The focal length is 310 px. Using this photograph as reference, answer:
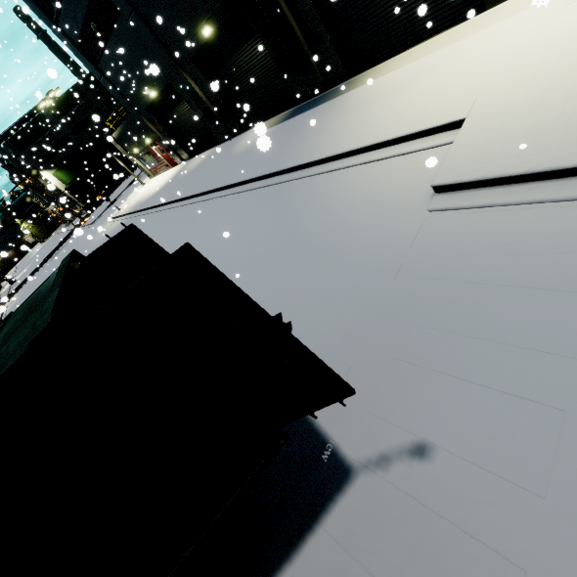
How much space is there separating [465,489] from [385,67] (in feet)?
41.2

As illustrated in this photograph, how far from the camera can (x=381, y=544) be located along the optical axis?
3288 millimetres

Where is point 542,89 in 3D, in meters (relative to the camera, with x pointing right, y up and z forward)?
(4.52, 3.55, 5.53)

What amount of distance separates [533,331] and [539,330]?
55 mm

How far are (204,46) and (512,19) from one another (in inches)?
543

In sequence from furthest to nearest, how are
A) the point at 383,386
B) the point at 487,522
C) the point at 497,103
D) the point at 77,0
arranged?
1. the point at 77,0
2. the point at 497,103
3. the point at 383,386
4. the point at 487,522

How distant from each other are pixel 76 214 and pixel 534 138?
55.7 m

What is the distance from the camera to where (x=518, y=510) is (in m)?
2.84

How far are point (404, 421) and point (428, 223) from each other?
3.47 m

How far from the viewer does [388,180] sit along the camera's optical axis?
23.4ft

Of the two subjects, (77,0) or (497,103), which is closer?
(497,103)

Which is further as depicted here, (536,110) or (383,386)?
(536,110)

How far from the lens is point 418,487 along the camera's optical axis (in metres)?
3.39

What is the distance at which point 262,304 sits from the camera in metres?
7.16

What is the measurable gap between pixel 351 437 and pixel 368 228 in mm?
4090

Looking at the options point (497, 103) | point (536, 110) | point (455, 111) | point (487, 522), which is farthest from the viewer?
point (455, 111)

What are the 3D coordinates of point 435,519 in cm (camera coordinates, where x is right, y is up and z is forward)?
(146, -228, 314)

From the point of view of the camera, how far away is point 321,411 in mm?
4623

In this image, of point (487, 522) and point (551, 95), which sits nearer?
point (487, 522)

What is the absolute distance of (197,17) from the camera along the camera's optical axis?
549 inches

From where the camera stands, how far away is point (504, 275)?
421cm

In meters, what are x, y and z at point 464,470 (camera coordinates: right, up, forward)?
(1.80, -1.86, 3.25)

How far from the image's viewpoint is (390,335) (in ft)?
15.4
